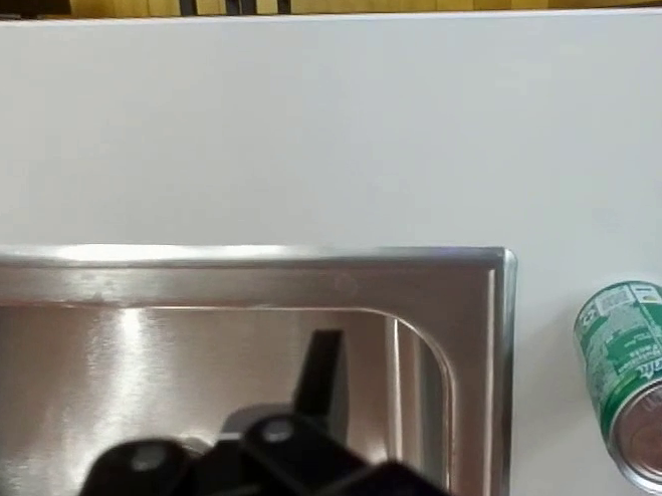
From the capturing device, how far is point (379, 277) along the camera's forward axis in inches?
14.70

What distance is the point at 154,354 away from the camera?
0.535 m

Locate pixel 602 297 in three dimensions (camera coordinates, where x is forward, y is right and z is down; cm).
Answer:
(34.8, 13.3, 2.4)

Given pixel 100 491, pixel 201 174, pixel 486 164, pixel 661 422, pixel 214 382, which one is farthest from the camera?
pixel 214 382

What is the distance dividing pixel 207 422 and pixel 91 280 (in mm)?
187

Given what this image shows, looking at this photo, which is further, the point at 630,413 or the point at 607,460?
the point at 607,460

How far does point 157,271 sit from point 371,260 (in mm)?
113

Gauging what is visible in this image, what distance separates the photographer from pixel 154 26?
359 mm

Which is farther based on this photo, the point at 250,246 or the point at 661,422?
the point at 250,246

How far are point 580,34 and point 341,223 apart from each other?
0.474 feet

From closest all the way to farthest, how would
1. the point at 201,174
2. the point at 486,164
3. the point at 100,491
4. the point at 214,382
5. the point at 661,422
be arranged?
1. the point at 100,491
2. the point at 661,422
3. the point at 486,164
4. the point at 201,174
5. the point at 214,382

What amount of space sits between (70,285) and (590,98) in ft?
0.921

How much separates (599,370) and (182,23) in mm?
247

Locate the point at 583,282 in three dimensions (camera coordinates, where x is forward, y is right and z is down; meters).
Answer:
(0.359, 0.127, 0.017)

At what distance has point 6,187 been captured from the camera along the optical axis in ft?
1.310

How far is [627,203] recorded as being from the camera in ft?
1.126

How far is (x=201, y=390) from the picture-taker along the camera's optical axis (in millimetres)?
539

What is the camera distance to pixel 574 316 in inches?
14.39

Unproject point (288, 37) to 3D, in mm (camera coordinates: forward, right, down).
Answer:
(349, -19, -98)

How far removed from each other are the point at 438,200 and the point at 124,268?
168 mm

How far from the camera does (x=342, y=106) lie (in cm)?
35.4

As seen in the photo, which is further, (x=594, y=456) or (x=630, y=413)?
(x=594, y=456)

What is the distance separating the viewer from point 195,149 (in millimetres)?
374
